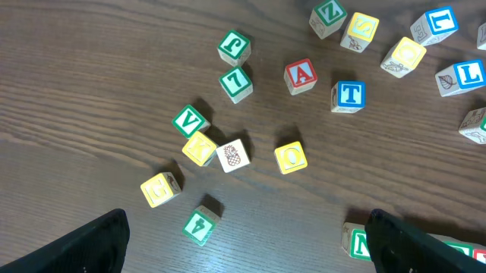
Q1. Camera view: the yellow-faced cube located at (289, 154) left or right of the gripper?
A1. right

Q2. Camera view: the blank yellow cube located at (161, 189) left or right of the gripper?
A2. left

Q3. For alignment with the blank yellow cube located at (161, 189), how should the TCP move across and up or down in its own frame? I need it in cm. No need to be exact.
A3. 9 left, 10 down

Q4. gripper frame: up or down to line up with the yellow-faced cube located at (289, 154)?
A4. down

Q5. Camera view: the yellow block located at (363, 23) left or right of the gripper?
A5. right

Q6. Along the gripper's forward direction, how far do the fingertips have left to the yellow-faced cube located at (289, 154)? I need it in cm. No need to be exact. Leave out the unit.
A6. 17

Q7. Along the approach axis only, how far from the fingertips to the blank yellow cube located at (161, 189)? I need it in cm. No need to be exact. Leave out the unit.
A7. 15

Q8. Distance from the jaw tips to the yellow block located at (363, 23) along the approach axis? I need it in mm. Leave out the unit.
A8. 246

